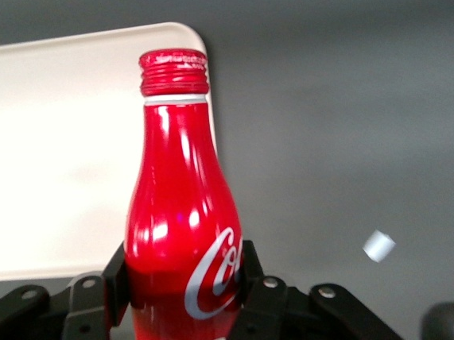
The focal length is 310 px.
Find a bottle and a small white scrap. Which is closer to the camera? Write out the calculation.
Bottle: at (182, 244), depth ≈ 11.6 cm
Small white scrap: at (380, 244), depth ≈ 33.7 cm
Compare the depths: 11.6 < 33.7
Closer to the camera: bottle
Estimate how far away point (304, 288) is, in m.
0.35
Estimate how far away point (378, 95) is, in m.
0.31
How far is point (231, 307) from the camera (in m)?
0.13
